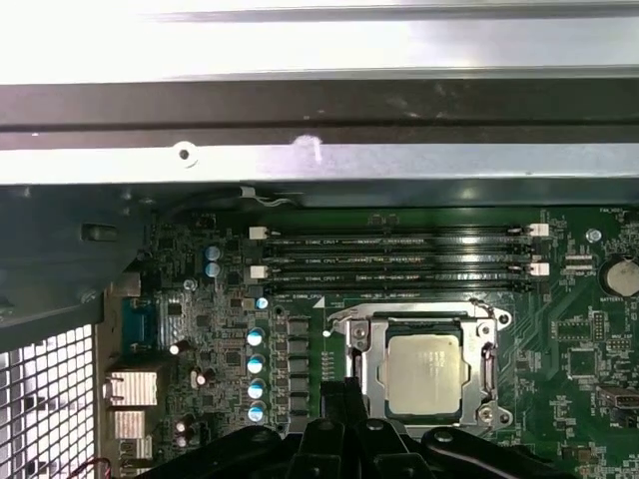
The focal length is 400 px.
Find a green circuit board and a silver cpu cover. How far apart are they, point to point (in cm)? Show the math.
Green circuit board: at (571, 341), depth ≈ 22.2 cm
Silver cpu cover: at (422, 358), depth ≈ 21.3 cm
Gap across the image ≈ 8.7 cm
Depth gap = 22.2 - 21.3 = 0.9 cm
Distance = √(gap across the image² + depth gap²) = √(8.7² + 0.9²) = 8.7 cm
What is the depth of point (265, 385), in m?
0.22
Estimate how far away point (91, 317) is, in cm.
18.3
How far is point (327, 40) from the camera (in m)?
0.25
